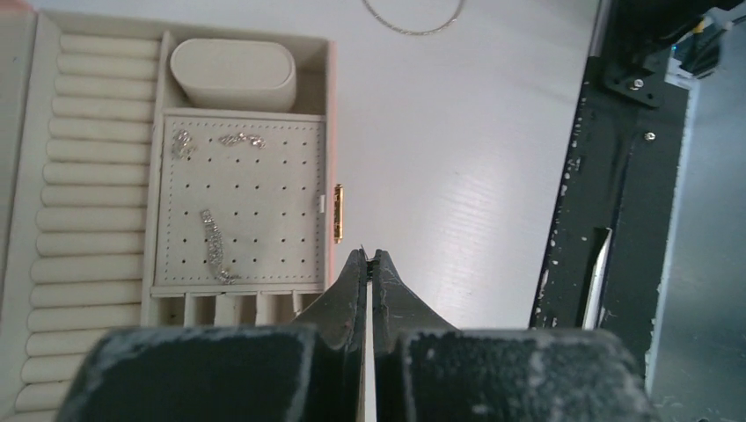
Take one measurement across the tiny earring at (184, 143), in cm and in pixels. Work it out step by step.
Real size ≈ 1.7 cm
Endpoints: (182, 159), (186, 131)
Size in pixels = √((186 − 182)² + (159 − 131)²) = 28 px
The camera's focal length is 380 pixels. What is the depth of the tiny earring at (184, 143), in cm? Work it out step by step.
Depth = focal length × real size / size in pixels = 380 × 1.7 / 28 = 23.1 cm
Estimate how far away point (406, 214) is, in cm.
32.5
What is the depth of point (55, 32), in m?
0.219
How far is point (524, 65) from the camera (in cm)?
36.8
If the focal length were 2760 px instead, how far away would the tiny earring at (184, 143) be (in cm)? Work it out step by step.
Depth = focal length × real size / size in pixels = 2760 × 1.7 / 28 = 167.6 cm
